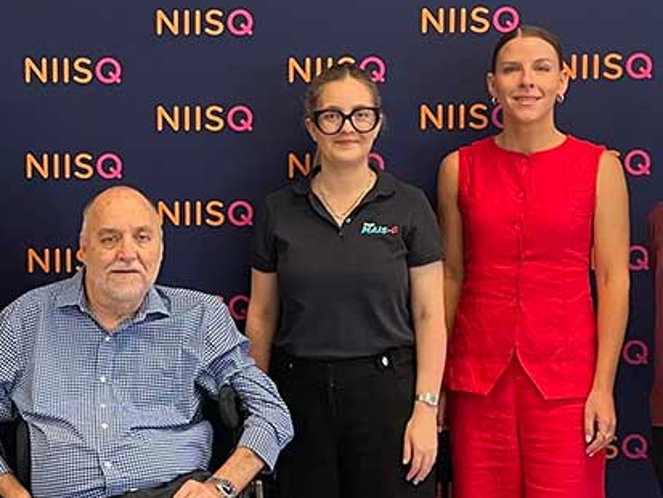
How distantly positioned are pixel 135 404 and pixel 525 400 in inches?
37.2

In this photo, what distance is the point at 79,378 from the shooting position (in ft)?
9.86

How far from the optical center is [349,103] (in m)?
3.28

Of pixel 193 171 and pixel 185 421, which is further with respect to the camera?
pixel 193 171

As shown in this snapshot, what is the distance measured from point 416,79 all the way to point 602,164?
55 cm

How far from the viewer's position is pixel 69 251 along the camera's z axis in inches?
143

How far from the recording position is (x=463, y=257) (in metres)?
3.51

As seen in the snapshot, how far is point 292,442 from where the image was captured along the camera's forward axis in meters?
3.37

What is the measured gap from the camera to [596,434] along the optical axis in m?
3.38

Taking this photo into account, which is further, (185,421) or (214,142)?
(214,142)

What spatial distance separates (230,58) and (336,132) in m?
0.50

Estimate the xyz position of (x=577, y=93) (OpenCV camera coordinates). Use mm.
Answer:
(614, -387, 3751)

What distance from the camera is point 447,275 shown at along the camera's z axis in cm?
353

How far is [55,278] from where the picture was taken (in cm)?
363

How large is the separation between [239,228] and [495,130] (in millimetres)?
691

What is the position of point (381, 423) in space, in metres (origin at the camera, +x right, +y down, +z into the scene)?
(0.11, 0.40, 3.32)

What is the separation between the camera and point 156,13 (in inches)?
143

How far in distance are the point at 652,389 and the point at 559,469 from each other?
331mm

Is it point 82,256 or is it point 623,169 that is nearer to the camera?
point 82,256

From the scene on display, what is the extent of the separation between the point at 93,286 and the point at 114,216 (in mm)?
169

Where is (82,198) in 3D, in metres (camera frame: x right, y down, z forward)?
(-0.63, -0.13, 3.64)
